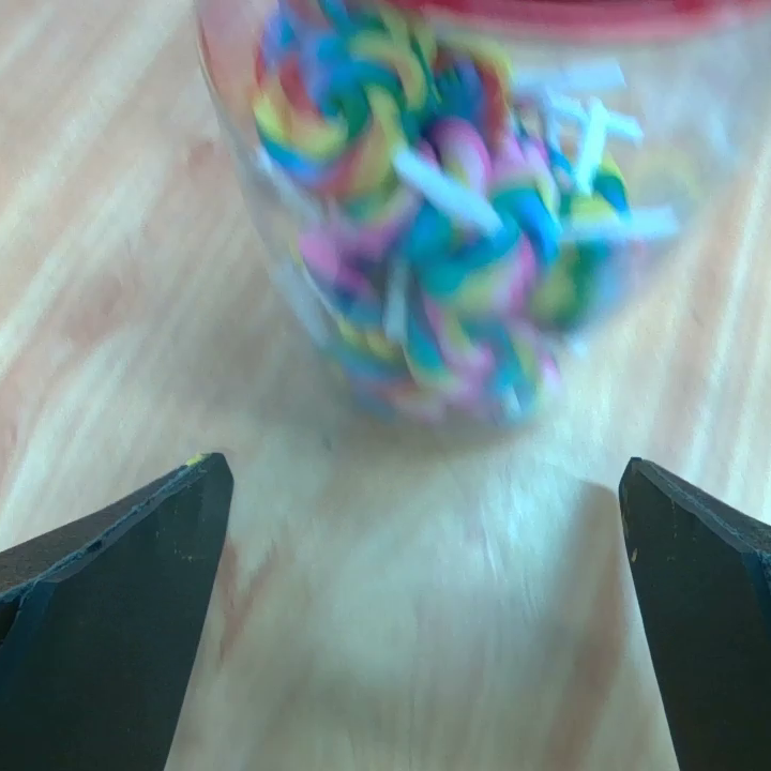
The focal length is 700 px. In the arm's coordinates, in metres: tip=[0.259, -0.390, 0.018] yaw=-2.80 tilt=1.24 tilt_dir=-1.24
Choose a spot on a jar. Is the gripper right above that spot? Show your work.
Jar: at (487, 146)
Going straight down, the gripper lands at: (424, 489)
Gap right in the image ≈ 0.007 m
Gap up in the image ≈ 0.036 m
Image right, in the arm's axes = (cos(yaw), sin(yaw)) = (cos(-2.80), sin(-2.80)) = (-0.942, -0.335)
Image up, in the arm's axes = (-sin(yaw), cos(yaw)) = (0.335, -0.942)
Move = gap right * image right + gap up * image up = 0.007 * (-0.942, -0.335) + 0.036 * (0.335, -0.942) = (0.005, -0.036) m
New position = tip + move = (0.259, -0.390) + (0.005, -0.036) = (0.264, -0.426) m
Length of the move = sqrt(0.005^2 + (-0.036)^2) = 0.036 m
Lined up (within 0.02 m)? 0.036 >= 0.02, so no
